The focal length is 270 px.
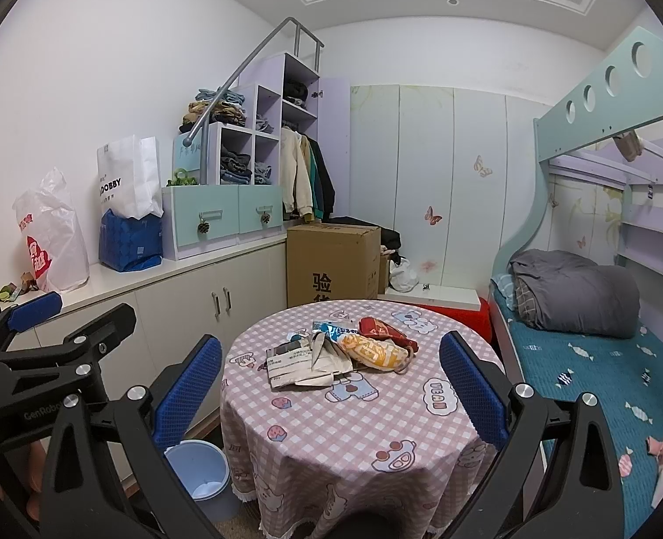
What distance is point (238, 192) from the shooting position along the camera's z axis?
1204 mm

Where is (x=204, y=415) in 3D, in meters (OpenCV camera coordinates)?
(-0.577, 0.671, 1.004)

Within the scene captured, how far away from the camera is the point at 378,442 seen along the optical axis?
30.9 cm

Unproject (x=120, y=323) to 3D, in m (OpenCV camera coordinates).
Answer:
(-0.114, 0.031, 0.112)

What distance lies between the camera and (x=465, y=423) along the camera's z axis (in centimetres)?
32.1

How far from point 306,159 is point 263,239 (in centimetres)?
58.7

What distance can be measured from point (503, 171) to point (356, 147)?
1099 mm

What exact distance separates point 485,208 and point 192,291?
5.941 feet

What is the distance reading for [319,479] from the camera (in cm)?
28.9

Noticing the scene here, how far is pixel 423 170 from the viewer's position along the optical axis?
1736 millimetres

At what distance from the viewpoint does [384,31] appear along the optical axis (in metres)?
1.516

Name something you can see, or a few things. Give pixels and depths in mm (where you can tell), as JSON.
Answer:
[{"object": "pale blue bin", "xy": [198, 473]}, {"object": "blue-white wrapper", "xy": [333, 328], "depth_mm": 516}, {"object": "red wrapper", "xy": [379, 328], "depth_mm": 515}, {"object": "bunk bed", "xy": [592, 366]}, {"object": "round table", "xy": [373, 432], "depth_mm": 329}, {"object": "orange snack bag", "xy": [375, 350], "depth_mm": 463}]

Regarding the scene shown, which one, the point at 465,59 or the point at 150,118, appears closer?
the point at 150,118

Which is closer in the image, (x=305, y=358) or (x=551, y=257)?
(x=305, y=358)

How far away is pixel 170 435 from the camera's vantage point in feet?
0.199

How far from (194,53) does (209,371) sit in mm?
1781

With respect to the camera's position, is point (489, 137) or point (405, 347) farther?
point (489, 137)

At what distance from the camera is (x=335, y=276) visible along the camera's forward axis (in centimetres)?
139.3
